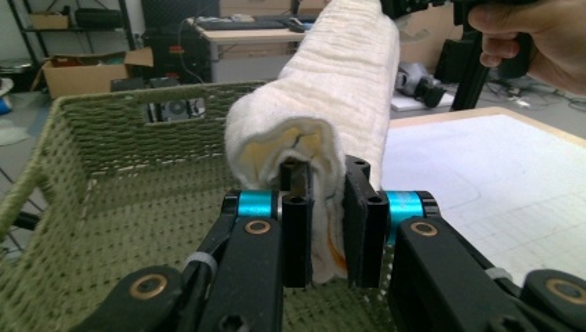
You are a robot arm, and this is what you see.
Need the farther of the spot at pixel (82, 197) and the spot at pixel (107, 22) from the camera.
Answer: the spot at pixel (107, 22)
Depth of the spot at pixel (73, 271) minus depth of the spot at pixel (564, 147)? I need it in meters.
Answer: about -0.29 m
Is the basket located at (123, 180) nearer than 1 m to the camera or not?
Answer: yes
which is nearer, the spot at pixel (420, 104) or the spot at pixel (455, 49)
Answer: the spot at pixel (420, 104)
